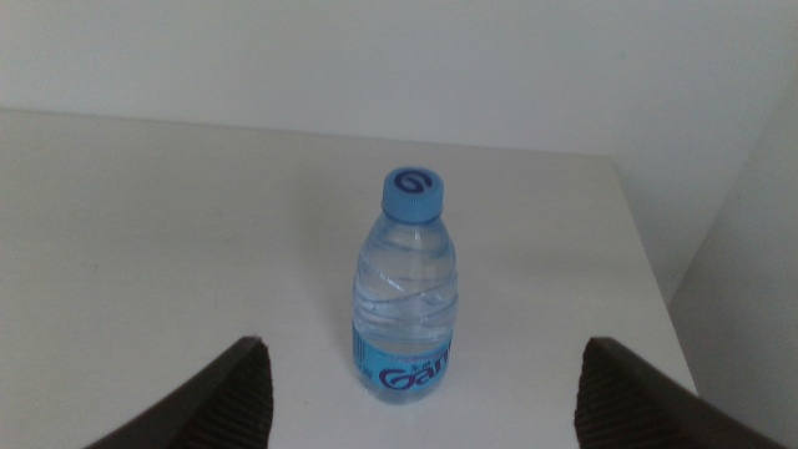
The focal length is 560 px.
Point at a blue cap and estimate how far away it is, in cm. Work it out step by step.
Location: (414, 185)
Opposite edges: (383, 195), (443, 195)
Apparent size = 443 − 383 = 60 px
Physical size ≈ 3.0 cm
Distance = focal length × physical size / apparent size = 560 × 3.0 / 60 = 28.0 cm
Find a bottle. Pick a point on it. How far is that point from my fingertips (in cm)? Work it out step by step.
Where the fingertips would meet: pixel (429, 374), depth ≈ 11.9 cm
Bottle: pixel (405, 275), depth ≈ 30.1 cm
Forward = object depth − fingertip depth = 30.1 − 11.9 = 18.2 cm
Right of the fingertips ≈ -0.3 cm
Down from the fingertips ≈ -0.4 cm
Total distance = √(forward² + right² + down²) = √(18.2² + (-0.3)² + (-0.4)²) = 18.2 cm
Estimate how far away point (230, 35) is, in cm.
55.4
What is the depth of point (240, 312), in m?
0.425
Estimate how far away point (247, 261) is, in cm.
46.4
